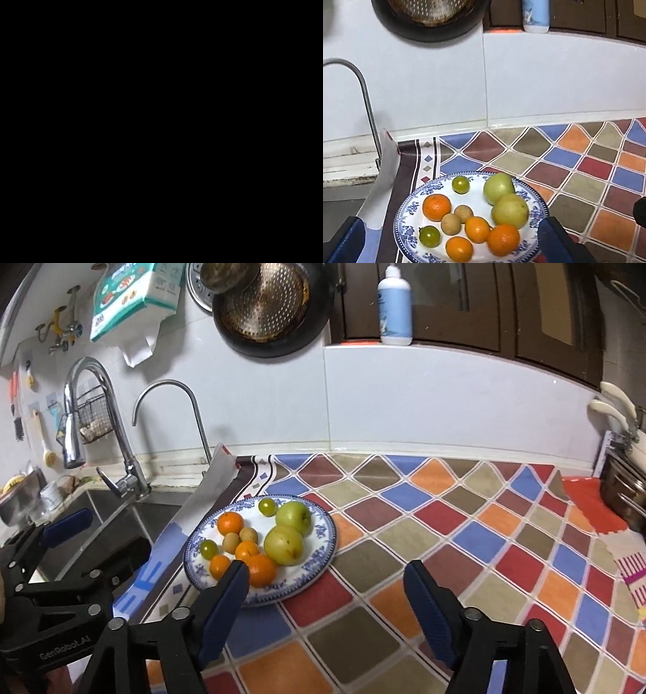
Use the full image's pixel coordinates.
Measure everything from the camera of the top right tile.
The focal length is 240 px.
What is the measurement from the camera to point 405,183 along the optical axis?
40.6cm

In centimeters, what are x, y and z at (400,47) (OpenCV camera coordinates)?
(-16.1, -17.0, 42.5)

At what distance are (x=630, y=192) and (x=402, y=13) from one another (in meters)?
0.519

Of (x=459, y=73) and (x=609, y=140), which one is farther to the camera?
(x=609, y=140)

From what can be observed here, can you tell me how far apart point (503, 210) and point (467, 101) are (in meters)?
0.277

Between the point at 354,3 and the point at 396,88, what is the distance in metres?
0.205

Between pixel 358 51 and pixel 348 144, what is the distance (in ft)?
0.695

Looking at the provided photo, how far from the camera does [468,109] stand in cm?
50.7

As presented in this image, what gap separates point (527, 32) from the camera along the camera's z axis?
1.598ft

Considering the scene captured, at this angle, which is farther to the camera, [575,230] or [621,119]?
[621,119]

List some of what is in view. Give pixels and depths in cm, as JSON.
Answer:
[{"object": "thin spout", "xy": [332, 61], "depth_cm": 28.7}, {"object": "blue-and-white plate", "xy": [407, 212], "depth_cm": 32.3}]

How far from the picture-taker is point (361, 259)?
0.842 ft

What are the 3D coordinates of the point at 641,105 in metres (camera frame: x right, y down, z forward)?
(0.487, -0.092, 0.602)

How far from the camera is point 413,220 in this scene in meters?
0.309

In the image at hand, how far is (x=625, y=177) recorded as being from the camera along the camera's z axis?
1.341 feet

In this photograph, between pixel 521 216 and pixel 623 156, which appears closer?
pixel 521 216

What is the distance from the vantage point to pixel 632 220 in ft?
0.985

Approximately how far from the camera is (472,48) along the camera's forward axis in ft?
1.498
